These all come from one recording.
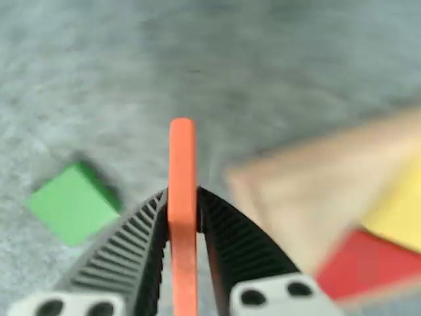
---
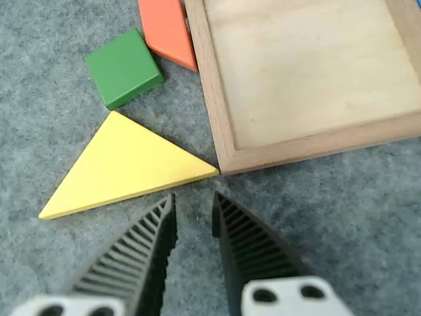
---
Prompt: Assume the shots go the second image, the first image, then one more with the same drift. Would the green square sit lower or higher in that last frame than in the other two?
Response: Lower

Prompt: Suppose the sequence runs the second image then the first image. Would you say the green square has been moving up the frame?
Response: No

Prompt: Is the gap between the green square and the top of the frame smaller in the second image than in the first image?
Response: Yes

